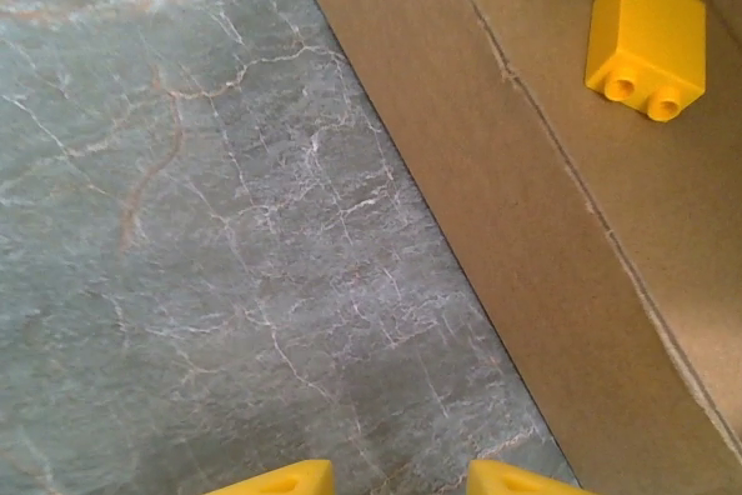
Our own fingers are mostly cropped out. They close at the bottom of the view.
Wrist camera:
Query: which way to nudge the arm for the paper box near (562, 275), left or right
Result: Right, that's it.
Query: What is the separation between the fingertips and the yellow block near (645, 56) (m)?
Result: I'd put it at 0.140 meters.
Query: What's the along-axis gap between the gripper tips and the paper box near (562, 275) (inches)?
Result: 0.5 inches along the approach axis.
